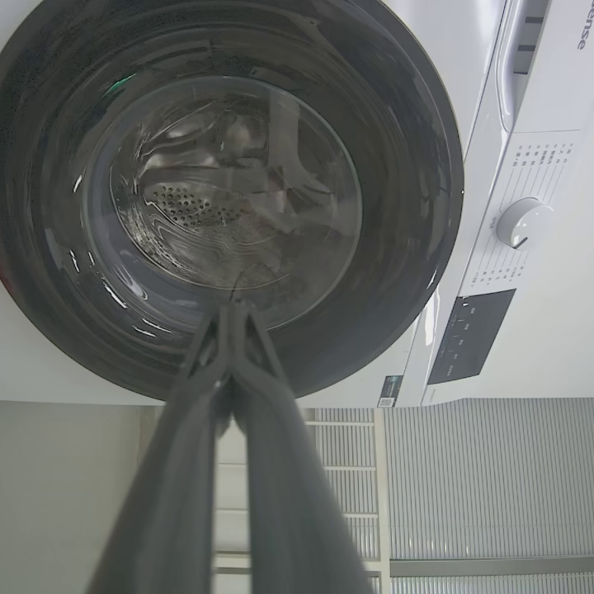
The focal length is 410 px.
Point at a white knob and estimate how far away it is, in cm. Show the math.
Location: (521, 223)
Edges: (510, 247), (538, 200)
Size in pixels = √((538 − 510)² + (247 − 200)²) = 55 px
Actual size ≈ 5.6 cm
Depth = focal length × actual size / size in pixels = 410 × 5.6 / 55 = 41.7 cm
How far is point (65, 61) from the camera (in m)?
0.339
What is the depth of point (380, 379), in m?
0.562
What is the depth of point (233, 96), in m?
0.396
